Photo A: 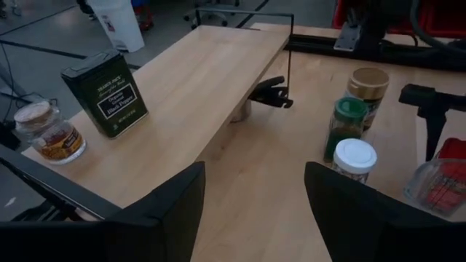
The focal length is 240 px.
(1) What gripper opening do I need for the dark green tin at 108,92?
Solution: approx. 6.1 cm
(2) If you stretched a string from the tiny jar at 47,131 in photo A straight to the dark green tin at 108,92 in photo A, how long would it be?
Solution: approx. 6.9 cm
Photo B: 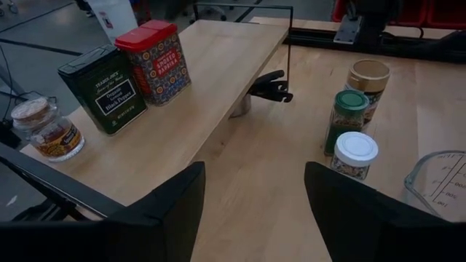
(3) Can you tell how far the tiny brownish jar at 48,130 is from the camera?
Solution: approx. 23.1 cm
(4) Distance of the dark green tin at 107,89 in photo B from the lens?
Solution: approx. 24.4 cm
